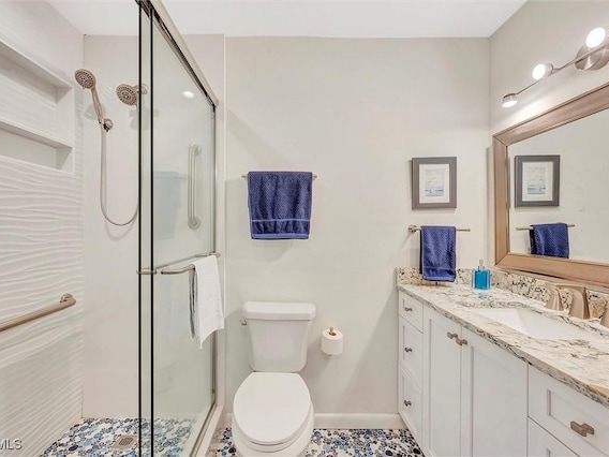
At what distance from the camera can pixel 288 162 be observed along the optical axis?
5.48ft

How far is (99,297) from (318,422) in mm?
1576

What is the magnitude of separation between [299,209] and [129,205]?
3.52ft

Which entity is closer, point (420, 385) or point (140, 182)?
point (140, 182)

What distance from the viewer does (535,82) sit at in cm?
142

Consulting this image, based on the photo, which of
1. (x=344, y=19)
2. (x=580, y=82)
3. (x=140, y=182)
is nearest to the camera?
(x=140, y=182)

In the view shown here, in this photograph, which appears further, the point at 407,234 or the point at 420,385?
the point at 407,234

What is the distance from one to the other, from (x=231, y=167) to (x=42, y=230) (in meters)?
1.06

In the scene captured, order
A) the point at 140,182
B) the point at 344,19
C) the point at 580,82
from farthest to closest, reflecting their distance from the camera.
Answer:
1. the point at 344,19
2. the point at 580,82
3. the point at 140,182

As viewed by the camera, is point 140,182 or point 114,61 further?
point 114,61

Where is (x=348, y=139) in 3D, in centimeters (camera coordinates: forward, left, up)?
(170, -28, 56)

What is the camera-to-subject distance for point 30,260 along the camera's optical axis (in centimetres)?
128

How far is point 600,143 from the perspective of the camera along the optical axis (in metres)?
1.18

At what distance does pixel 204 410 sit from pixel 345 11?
7.59 feet

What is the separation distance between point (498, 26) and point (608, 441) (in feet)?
6.63

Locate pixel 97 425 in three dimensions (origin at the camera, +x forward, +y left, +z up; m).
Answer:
(1.53, 1.25, -1.19)

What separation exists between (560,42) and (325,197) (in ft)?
4.43

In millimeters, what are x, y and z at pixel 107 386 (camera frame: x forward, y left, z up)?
(1593, 1232, -988)

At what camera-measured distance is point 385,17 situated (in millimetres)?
1533

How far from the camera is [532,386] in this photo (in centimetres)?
82

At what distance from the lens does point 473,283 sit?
166cm

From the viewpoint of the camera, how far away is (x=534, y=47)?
4.82 ft

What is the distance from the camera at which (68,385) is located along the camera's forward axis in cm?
150
